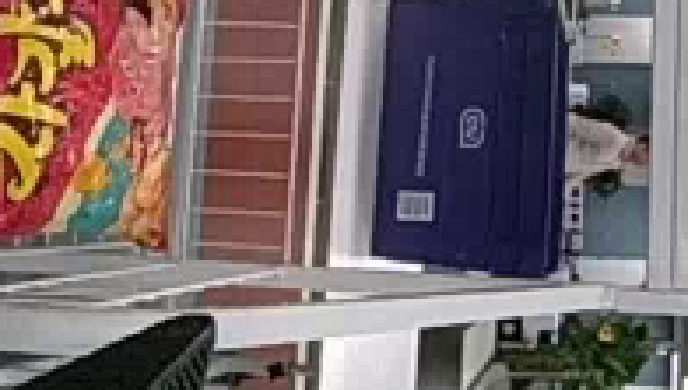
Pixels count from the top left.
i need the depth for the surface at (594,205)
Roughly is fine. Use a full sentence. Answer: The estimated depth of the surface at (594,205) from the camera is 42 feet.
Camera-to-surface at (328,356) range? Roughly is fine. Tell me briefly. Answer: The depth of the surface at (328,356) is 4 feet.
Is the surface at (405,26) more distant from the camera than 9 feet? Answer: No
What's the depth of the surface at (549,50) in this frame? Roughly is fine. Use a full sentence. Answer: The distance from the camera to the surface at (549,50) is 4 feet.
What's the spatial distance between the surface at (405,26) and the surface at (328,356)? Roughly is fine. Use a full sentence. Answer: The segment joining the surface at (405,26) and the surface at (328,356) has a length of 2 feet.
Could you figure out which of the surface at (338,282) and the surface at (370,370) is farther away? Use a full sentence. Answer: Between the surface at (338,282) and the surface at (370,370), the more distant from the lens is the surface at (370,370).
